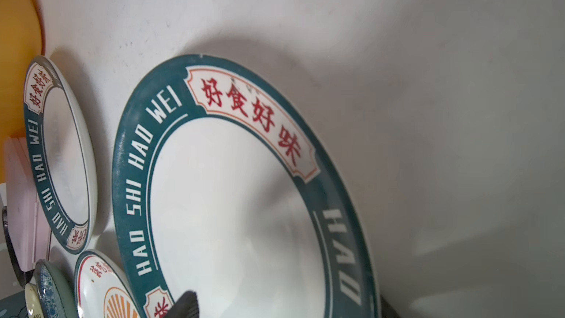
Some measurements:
1. Tell me whether the pink box seen at <27, 224> needs to go down or up in the image to reach the plate seen at <61, 155>.
Up.
2. From the camera's view, is the plate seen at <61, 155> to the right of my hand? Answer yes or no.
No.
3. Would a 30 cm advance of the gripper leave its fingertips short of the spot where they're even with the pink box seen at <27, 224>? Answer yes or no.
No.
4. In this photo, is the pink box seen at <27, 224> on the right or the left side of the gripper?
Left.
5. fingertips short of the plate seen at <61, 155> after moving the gripper 27 cm forward? Answer yes or no.
No.
